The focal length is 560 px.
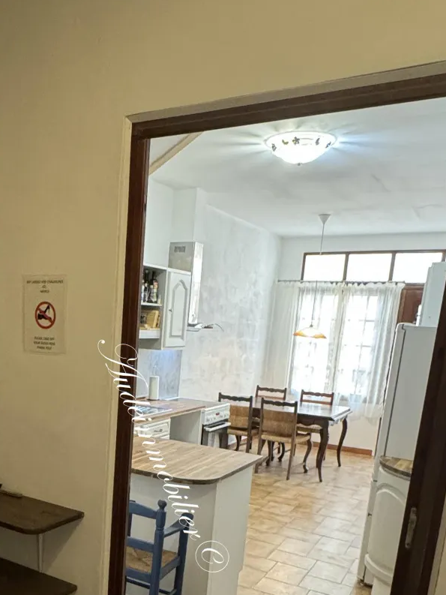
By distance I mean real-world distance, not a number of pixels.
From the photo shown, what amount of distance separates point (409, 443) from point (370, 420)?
4.81 metres

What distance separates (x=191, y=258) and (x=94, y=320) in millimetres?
4400

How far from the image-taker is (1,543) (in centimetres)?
189

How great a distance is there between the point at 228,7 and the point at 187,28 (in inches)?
4.5

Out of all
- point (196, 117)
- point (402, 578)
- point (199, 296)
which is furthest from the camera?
point (199, 296)

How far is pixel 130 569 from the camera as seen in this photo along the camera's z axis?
8.25 feet

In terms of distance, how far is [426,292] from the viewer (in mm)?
4189

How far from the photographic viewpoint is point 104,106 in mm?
1821

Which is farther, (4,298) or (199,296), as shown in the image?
(199,296)

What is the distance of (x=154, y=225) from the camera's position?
19.7ft

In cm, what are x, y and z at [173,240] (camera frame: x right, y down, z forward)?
(-58, -53, 632)

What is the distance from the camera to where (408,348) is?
366cm

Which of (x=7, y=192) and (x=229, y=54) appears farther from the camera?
(x=7, y=192)

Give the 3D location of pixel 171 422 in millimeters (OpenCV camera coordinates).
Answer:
(-465, 1121, 4967)

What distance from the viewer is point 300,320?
8644 millimetres

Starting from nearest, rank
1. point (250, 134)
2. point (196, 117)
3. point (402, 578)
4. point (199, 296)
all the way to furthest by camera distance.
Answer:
point (402, 578), point (196, 117), point (250, 134), point (199, 296)

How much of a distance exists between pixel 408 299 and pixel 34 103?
266 inches

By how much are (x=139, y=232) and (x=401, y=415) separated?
7.81 ft

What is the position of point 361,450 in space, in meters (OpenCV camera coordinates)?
(1.90, 2.21, 8.26)

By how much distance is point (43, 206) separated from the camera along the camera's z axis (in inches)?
74.5

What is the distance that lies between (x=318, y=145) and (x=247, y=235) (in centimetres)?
382

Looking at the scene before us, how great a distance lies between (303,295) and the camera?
8.64 meters

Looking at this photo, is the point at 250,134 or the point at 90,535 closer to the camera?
the point at 90,535
